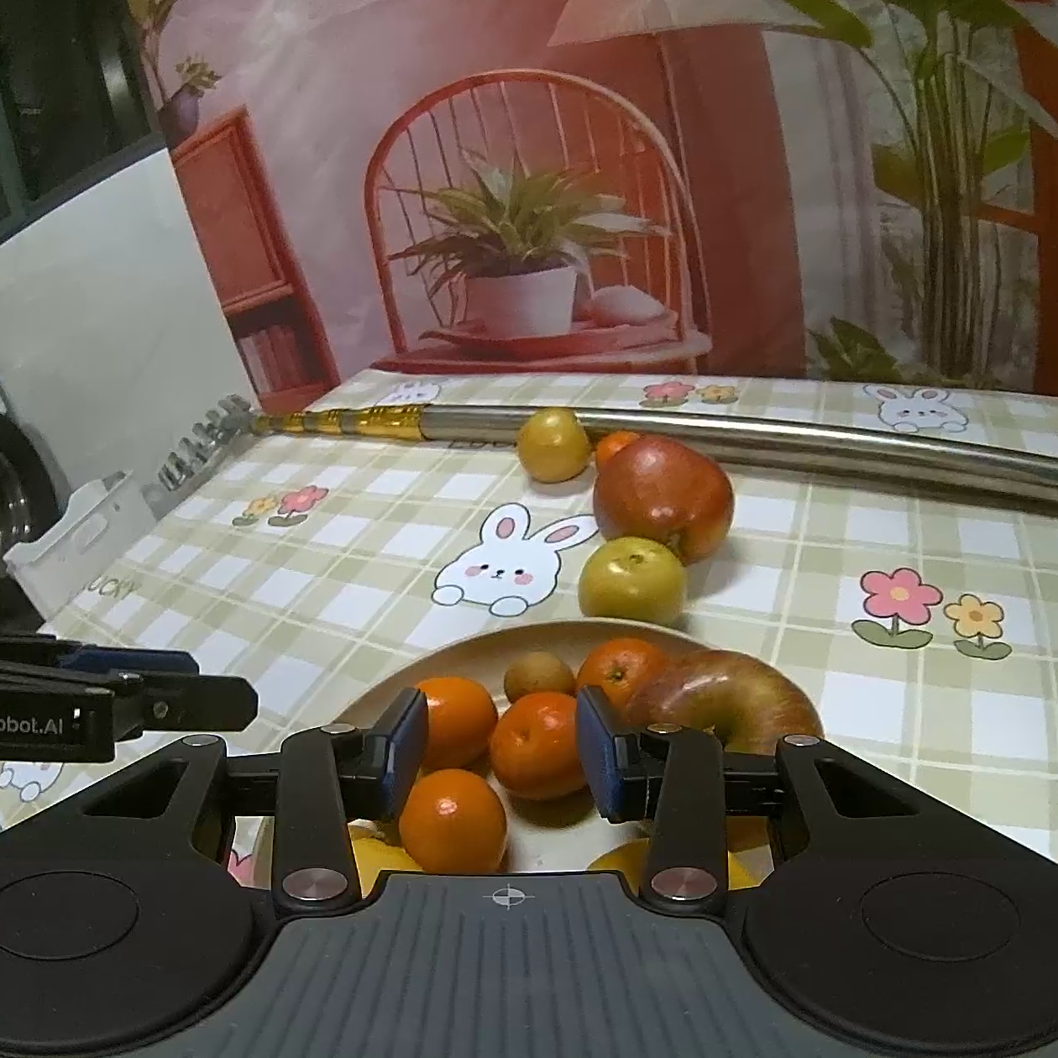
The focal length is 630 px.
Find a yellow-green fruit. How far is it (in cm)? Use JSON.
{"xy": [551, 442], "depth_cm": 38.2}
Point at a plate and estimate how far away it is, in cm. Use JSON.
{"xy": [560, 835], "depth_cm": 20.3}
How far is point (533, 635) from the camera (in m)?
0.259
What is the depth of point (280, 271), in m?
0.819
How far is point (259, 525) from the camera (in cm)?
46.2
